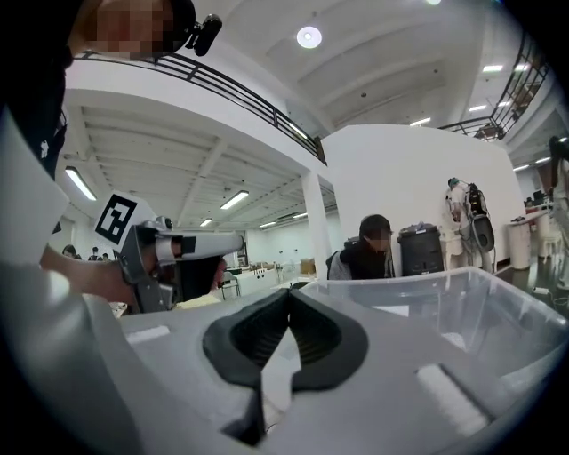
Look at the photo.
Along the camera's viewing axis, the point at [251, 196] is 12 feet out.
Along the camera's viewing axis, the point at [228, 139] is 4 feet out.
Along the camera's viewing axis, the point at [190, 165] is 6 feet out.
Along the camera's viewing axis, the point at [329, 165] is 10 feet out.
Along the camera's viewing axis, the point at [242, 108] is 4 feet out.
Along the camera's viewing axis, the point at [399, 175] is 7 feet out.
